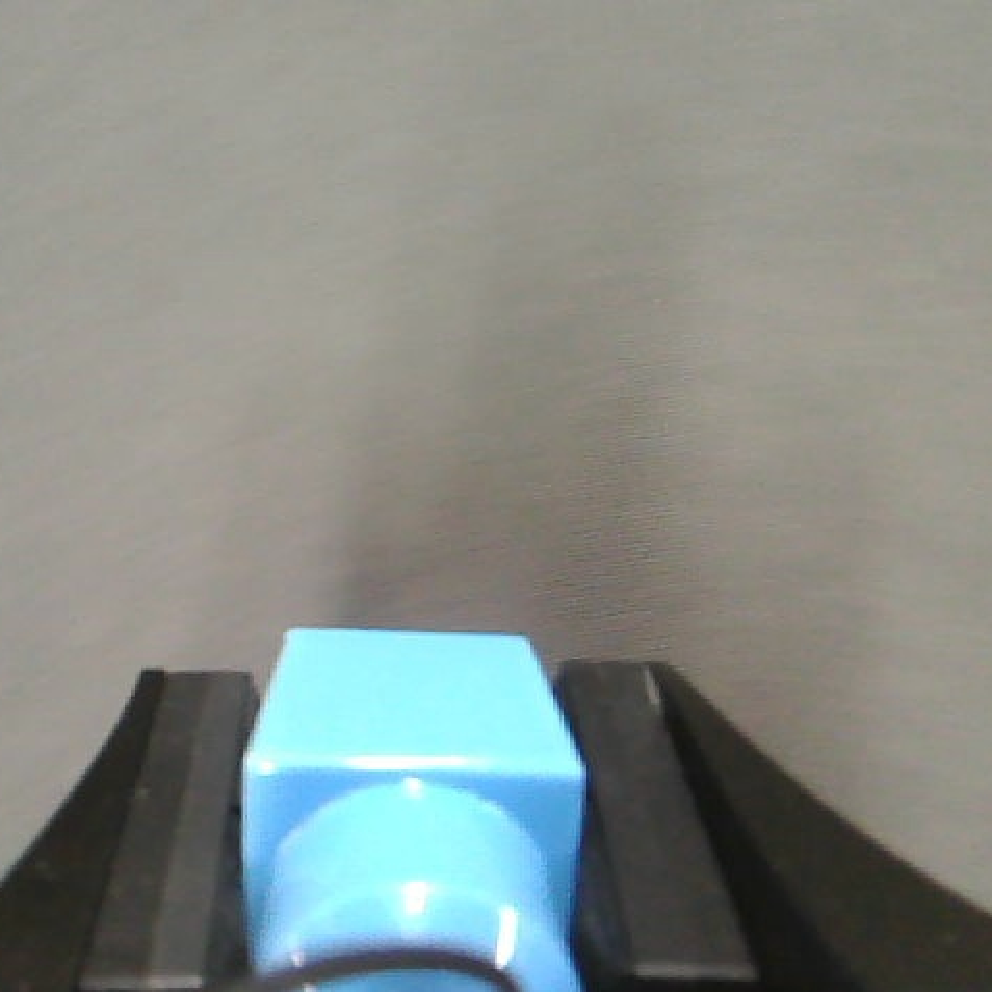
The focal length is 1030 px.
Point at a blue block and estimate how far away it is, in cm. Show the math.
Position in the image: (416, 778)
Edges: (243, 809), (580, 817)
Size in pixels = sqrt((580 - 243)^2 + (817 - 809)^2) = 337 px
Real size ≈ 2.9 cm
Distance = focal length * real size / size in pixels = 1030 * 2.9 / 337 = 8.9 cm
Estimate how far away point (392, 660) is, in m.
0.103
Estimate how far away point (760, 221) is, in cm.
31.2
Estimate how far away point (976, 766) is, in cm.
26.4
